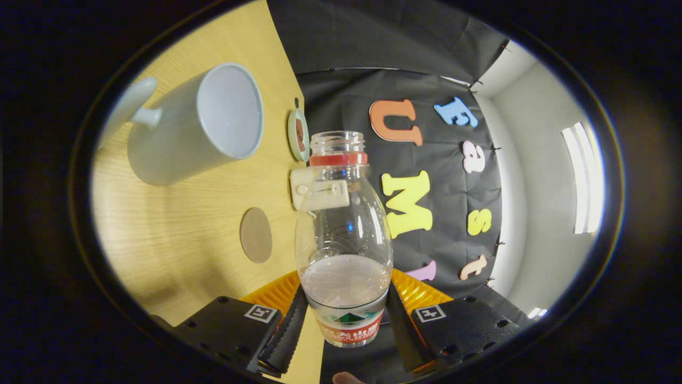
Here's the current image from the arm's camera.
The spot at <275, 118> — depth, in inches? Approximately 15.7 inches.
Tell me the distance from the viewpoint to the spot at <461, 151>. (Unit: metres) About 0.924 metres from the camera.
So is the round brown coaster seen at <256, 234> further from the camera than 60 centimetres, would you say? no
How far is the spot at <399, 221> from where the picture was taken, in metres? 0.847 metres or so.
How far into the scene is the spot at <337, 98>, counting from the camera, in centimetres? 82.6 centimetres.
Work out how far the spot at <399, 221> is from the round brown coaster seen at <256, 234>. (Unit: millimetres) Around 728 millimetres.
